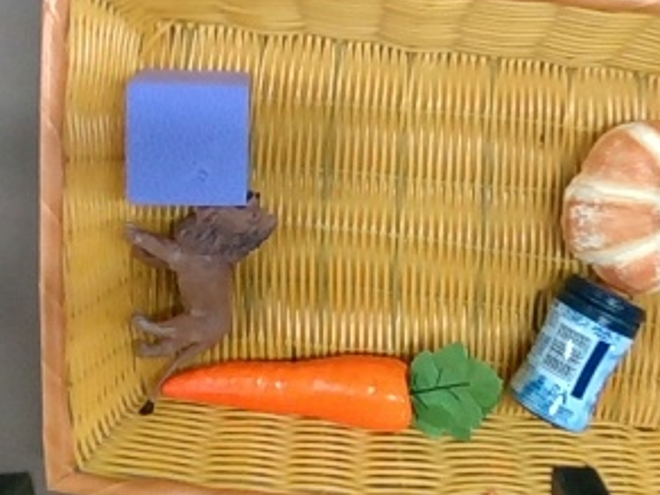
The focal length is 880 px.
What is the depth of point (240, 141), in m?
0.43
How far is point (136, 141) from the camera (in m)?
0.42
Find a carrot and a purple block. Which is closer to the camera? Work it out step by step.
Carrot: at (362, 392), depth ≈ 48.1 cm
Purple block: at (186, 116), depth ≈ 42.4 cm
Depths: 42.4 < 48.1
Answer: purple block
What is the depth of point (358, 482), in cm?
47.4
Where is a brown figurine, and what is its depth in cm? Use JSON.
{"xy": [218, 238], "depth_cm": 46.7}
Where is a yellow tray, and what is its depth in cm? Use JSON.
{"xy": [432, 105], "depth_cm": 49.5}
